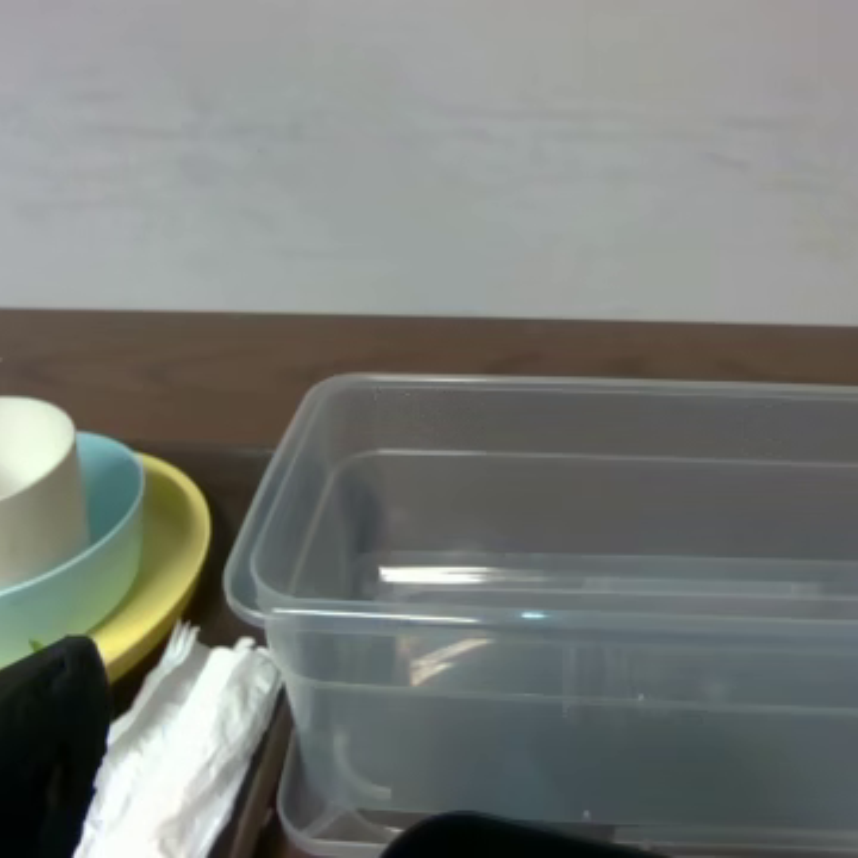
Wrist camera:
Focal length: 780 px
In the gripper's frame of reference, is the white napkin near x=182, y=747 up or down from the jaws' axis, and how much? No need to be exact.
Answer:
13 cm down
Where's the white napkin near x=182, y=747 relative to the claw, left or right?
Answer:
left
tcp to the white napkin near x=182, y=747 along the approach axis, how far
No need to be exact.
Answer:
11 cm
